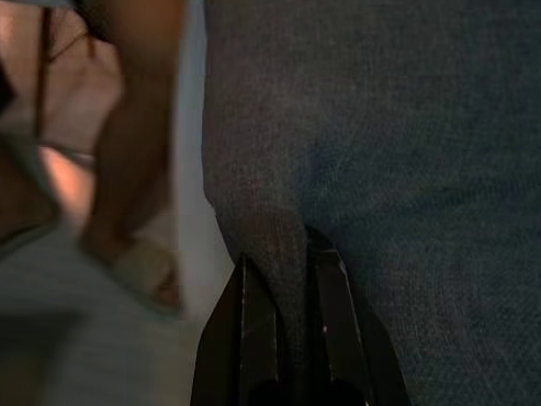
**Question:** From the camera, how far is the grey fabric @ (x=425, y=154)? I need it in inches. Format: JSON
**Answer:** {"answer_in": 4.4}

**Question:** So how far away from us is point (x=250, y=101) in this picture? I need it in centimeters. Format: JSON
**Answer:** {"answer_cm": 11.0}

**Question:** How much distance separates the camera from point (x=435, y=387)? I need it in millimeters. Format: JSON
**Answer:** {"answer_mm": 86}

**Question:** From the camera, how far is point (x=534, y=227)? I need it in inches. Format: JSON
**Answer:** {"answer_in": 4.2}

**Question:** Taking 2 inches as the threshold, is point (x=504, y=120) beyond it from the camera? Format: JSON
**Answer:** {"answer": true}

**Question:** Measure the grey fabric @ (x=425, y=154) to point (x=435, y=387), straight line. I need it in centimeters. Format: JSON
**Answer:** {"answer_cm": 5.4}

